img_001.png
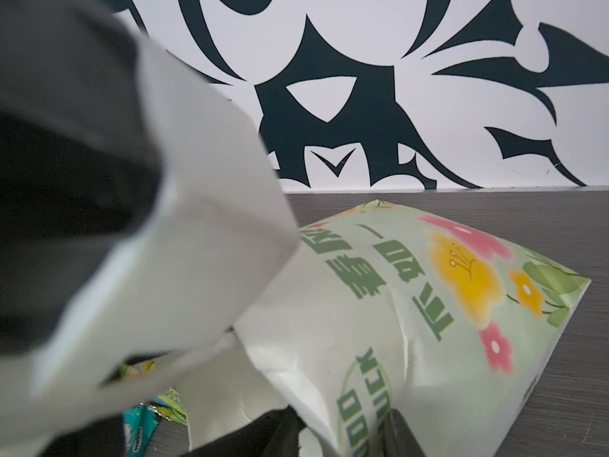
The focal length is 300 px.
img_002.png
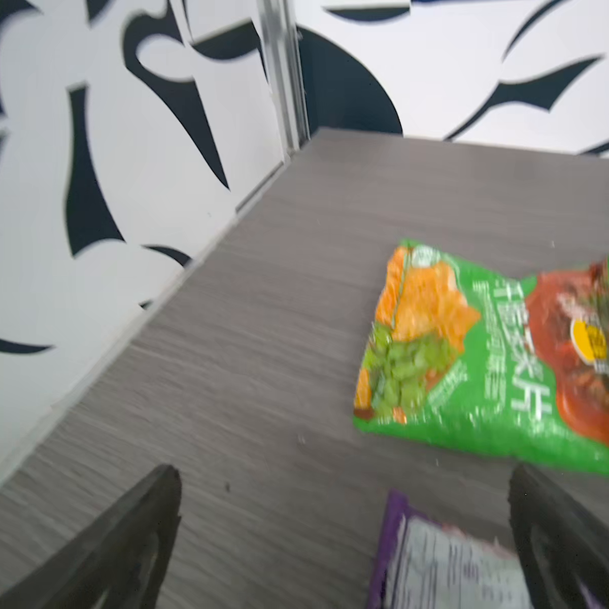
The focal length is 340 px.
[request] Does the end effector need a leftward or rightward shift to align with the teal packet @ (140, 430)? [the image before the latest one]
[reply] Left
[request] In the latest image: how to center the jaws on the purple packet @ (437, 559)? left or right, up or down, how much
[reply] Right: 0.036 metres / down: 0.051 metres
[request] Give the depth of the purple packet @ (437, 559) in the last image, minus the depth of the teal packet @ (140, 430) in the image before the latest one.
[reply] -0.188 metres
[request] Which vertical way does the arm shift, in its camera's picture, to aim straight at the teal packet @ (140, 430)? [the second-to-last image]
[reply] Down
